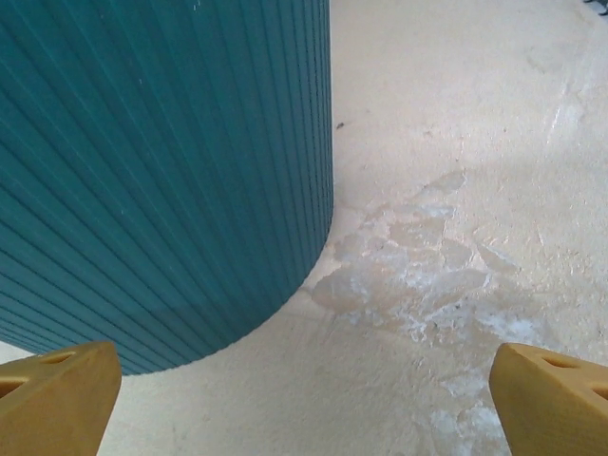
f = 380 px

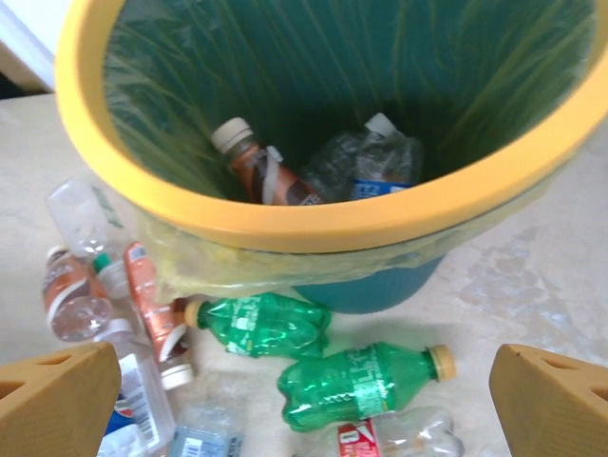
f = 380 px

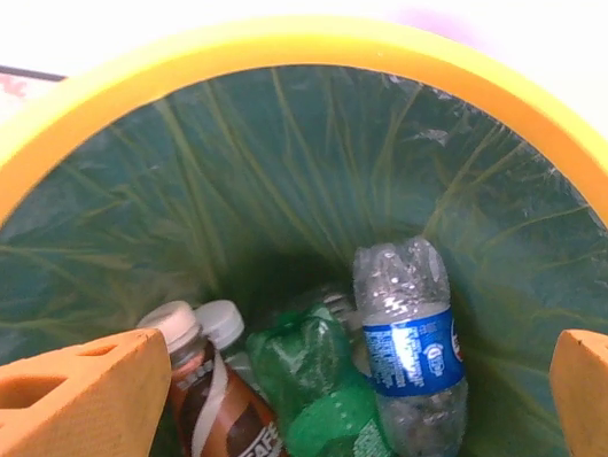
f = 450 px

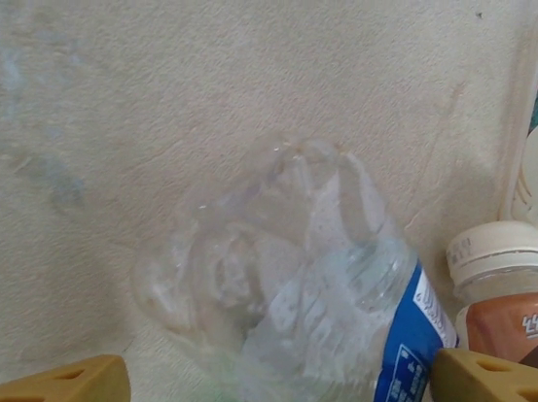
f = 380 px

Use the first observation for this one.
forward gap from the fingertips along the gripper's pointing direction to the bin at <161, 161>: 20mm
